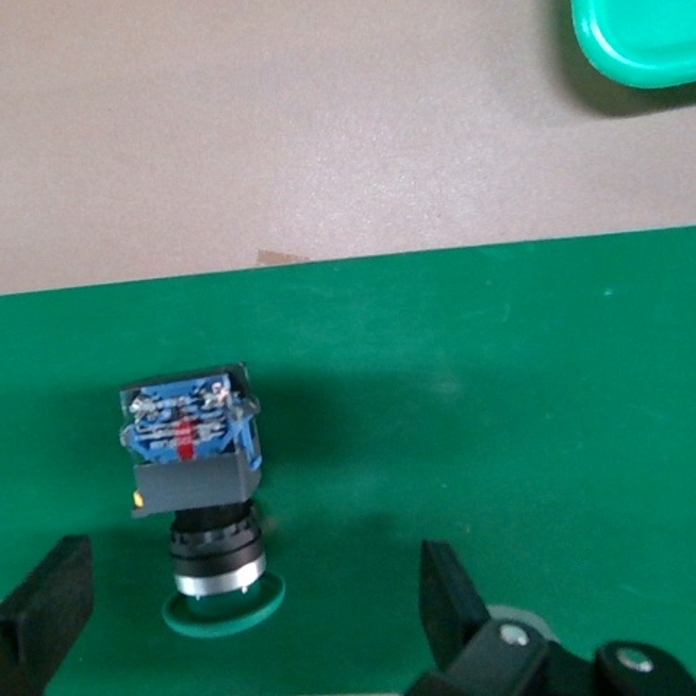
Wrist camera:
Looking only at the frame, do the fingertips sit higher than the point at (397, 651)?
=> Yes.
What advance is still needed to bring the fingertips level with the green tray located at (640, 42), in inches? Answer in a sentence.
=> The fingertips would draw level with the green tray located at (640, 42) after a forward move of 3.2 in.
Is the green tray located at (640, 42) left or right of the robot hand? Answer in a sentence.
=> Aligning the TCP with the green tray located at (640, 42) requires a shift to the right.
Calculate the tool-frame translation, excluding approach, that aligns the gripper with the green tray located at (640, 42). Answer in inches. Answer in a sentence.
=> To line the gripper up with the green tray located at (640, 42) in its own frame, it should move 5.9 in to the right and 6.9 in up.
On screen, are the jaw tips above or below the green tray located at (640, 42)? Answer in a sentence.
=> In the picture, the jaw tips are below the green tray located at (640, 42).
